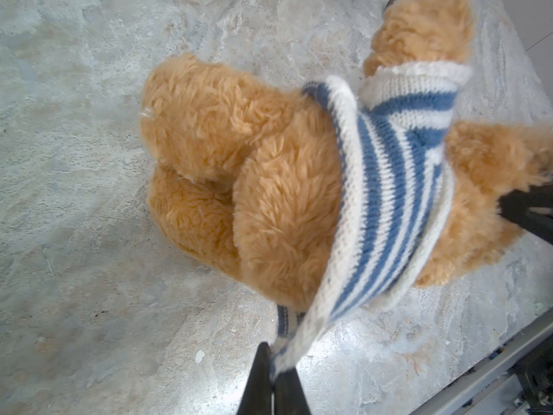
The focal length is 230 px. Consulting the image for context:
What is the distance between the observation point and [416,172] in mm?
90

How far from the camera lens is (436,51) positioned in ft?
0.339

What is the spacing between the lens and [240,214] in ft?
0.311

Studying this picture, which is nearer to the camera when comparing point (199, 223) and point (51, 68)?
point (199, 223)

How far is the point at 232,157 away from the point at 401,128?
7.2cm

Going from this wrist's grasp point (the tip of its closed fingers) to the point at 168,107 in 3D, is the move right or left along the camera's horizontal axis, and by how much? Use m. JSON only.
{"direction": "left", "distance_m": 0.049}

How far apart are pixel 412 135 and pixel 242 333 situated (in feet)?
0.624

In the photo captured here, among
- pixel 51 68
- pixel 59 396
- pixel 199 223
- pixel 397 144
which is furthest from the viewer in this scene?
pixel 51 68

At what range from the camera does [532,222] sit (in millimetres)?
140

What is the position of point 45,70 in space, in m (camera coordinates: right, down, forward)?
(-0.209, -0.116, 0.211)

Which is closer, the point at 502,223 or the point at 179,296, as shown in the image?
the point at 502,223

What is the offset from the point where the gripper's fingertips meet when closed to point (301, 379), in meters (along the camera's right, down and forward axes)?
(0.026, 0.093, 0.115)

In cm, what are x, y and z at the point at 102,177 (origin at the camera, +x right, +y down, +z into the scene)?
(-15.3, -2.4, 20.1)

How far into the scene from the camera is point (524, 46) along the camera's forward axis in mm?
479

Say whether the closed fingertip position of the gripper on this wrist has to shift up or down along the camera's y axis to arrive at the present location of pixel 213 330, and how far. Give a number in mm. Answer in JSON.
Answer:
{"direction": "down", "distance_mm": 44}

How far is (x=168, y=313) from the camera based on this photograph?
7.44 inches

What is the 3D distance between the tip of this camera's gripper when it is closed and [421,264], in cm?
7.5

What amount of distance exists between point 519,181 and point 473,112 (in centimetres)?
32.9

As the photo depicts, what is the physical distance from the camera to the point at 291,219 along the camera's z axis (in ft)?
0.289

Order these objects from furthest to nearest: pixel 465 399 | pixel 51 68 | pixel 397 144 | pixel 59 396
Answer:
pixel 465 399, pixel 51 68, pixel 59 396, pixel 397 144

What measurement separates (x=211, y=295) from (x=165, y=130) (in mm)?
140

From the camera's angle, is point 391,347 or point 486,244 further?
point 391,347

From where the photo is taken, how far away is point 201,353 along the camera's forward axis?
18.8cm

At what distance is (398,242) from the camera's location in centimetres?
8.6

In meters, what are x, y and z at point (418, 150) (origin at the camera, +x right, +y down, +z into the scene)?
(0.056, -0.021, 0.094)

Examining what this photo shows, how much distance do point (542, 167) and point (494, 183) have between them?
0.032 meters

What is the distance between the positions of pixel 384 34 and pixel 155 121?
114 millimetres
